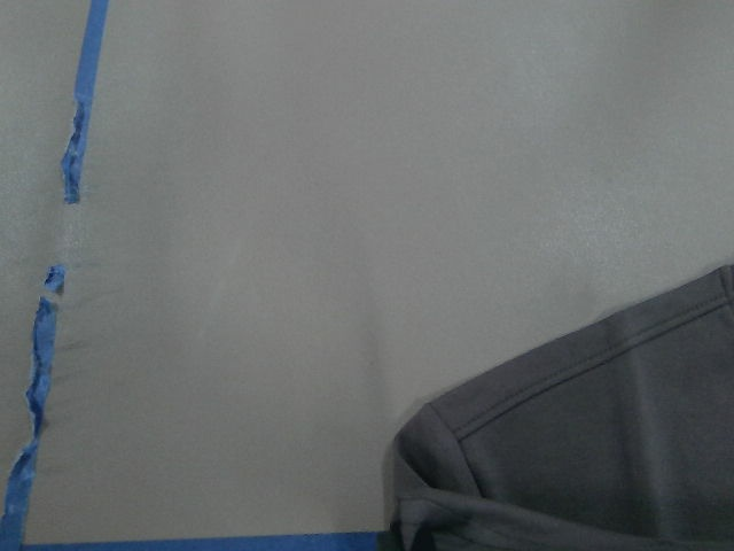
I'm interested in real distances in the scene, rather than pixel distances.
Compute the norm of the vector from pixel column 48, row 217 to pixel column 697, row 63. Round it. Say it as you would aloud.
thirty-two centimetres
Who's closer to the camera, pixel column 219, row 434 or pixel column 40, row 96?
pixel column 219, row 434
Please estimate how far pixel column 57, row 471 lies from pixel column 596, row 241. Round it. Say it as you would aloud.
twenty-four centimetres
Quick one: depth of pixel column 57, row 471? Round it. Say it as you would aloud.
twenty centimetres
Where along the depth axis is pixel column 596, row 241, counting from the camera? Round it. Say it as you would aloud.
twenty-three centimetres
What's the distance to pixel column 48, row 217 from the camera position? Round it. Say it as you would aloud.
twenty-four centimetres
